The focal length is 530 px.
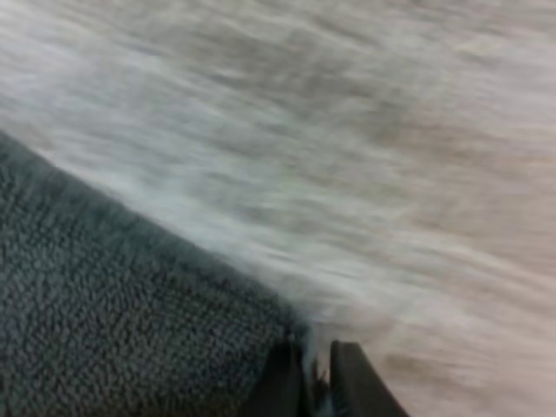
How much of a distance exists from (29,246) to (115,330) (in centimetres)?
2.4

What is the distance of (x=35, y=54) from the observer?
92 millimetres

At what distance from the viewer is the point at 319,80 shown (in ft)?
0.337

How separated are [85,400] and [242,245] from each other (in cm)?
4.5

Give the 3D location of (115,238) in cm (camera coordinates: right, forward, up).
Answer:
(-3.4, 10.6, -0.4)

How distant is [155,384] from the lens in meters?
0.112

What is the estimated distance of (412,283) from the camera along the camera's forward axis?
0.124 meters

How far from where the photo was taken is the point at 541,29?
10.7 centimetres

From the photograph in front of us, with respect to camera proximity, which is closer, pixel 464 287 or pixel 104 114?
pixel 104 114

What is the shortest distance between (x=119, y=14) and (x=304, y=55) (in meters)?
0.034

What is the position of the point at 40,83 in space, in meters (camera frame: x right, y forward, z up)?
(-0.043, 0.094, 0.023)

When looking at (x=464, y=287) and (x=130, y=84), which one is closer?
(x=130, y=84)

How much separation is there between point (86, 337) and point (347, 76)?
0.074 meters

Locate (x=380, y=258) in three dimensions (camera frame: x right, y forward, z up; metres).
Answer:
(0.022, 0.120, -0.010)

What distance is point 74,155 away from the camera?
100mm

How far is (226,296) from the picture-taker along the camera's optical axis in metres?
0.112

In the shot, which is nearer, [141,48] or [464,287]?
[141,48]

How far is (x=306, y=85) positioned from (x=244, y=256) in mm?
38

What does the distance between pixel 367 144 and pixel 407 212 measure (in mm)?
19

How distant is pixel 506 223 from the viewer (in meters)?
0.123

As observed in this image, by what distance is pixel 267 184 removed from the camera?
0.357ft
